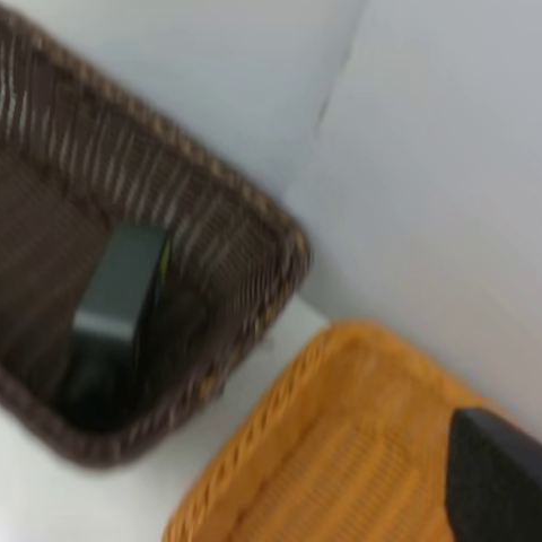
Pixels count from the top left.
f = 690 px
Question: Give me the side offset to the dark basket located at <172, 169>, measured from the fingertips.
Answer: left: 0.8 centimeters

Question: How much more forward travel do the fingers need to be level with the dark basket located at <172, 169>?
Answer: 34.4 centimeters

